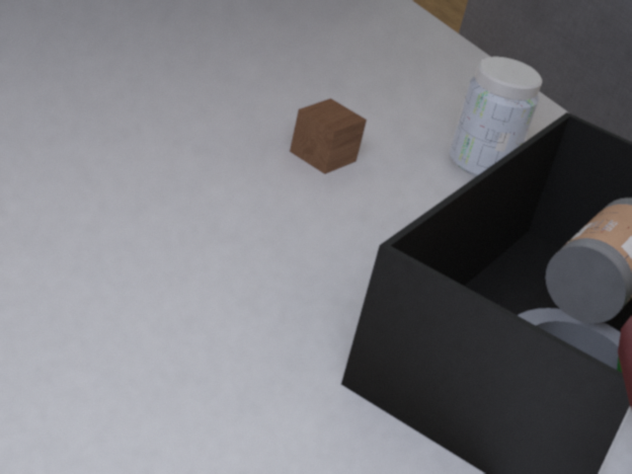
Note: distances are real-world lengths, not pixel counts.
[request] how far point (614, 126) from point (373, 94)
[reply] About 44.0 cm
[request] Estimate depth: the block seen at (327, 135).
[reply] About 101.7 cm
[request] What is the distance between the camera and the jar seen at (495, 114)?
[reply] About 104.3 cm
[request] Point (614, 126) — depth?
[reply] About 148.3 cm
